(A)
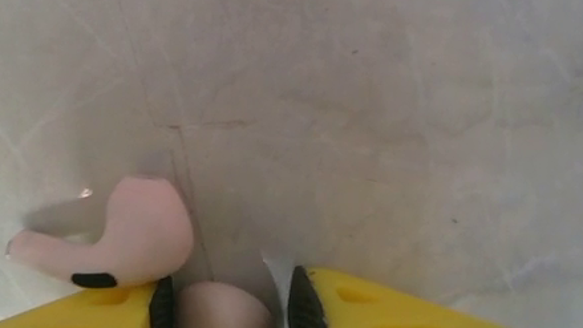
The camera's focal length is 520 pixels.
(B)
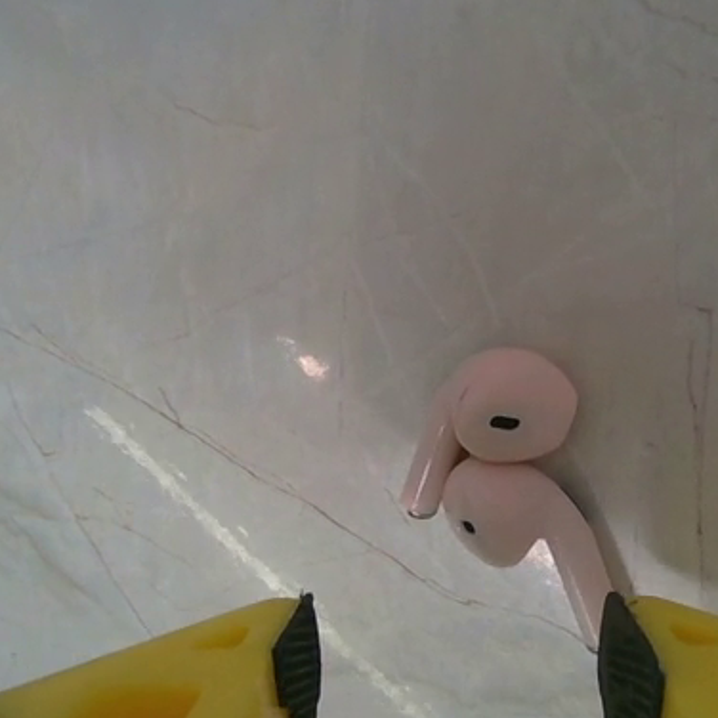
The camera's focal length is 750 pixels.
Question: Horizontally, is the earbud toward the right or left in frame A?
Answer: left

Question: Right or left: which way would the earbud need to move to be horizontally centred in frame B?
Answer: left

